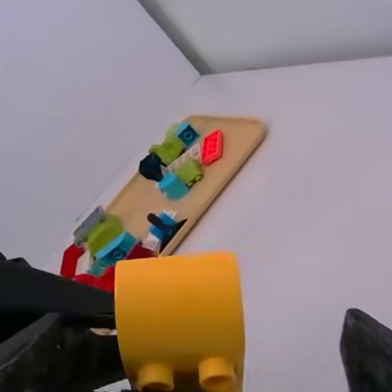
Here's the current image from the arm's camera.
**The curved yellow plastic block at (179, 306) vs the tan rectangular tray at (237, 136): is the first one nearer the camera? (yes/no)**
yes

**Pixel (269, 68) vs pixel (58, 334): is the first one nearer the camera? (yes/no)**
no

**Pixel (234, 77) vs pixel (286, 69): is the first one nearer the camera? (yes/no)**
no

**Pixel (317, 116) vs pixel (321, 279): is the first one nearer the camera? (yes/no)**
no

